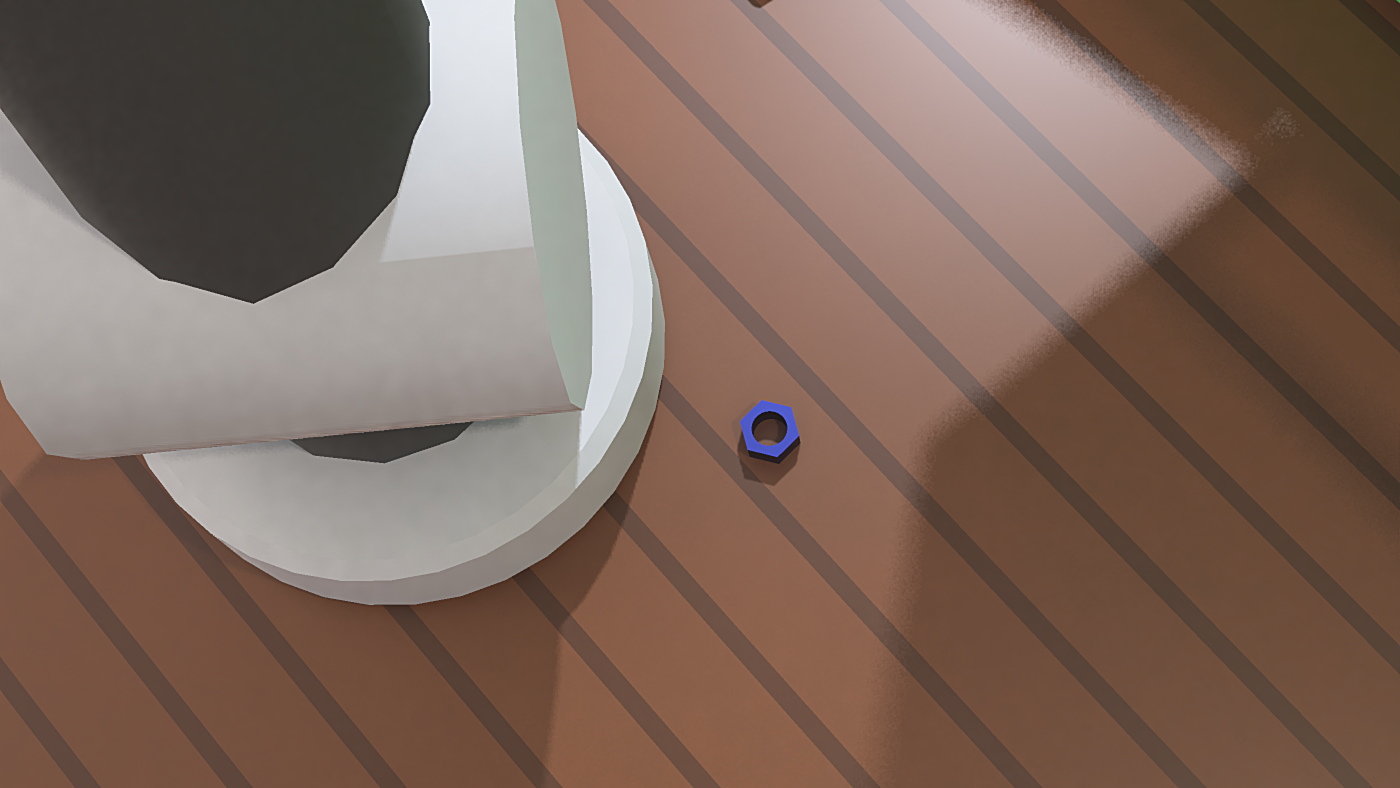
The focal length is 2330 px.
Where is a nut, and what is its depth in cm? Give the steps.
Location: (761, 415)
Edges: (761, 400), (778, 463)
Apparent size = sqrt((778 - 761)**2 + (463 - 400)**2) = 65 px
Real size ~ 1.6 cm
Depth = focal length * real size / apparent size = 2330 * 1.6 / 65 = 57.4 cm
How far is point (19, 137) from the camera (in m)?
0.438
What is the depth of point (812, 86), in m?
0.591
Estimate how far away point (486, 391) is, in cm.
45.7
